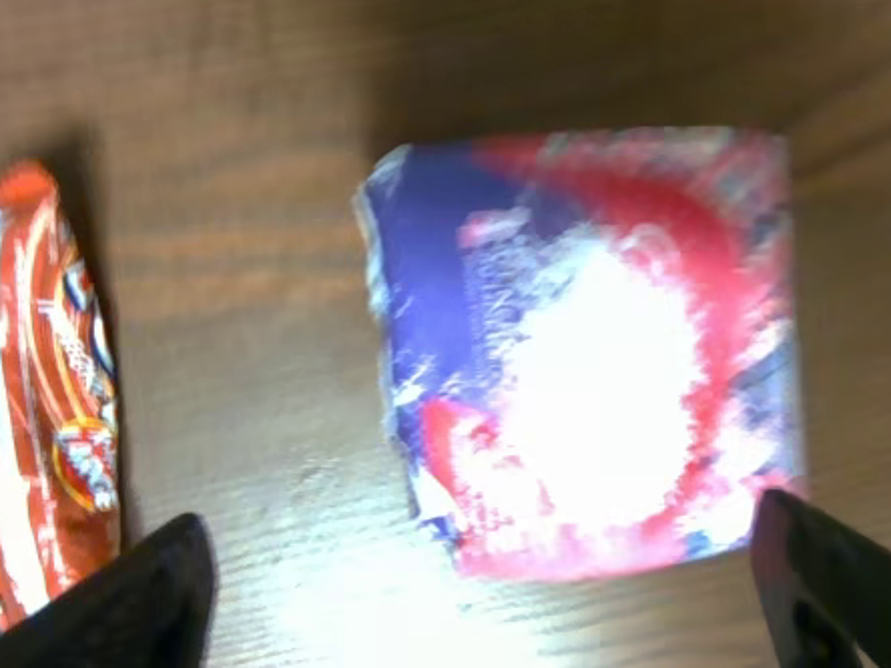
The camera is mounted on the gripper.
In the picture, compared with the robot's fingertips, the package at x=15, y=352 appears higher.
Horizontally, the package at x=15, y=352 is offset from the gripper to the left.
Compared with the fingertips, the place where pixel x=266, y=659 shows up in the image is lower.
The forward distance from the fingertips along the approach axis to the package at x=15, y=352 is 105 mm.
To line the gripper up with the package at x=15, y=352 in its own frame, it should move 140 mm to the left and 21 mm down.
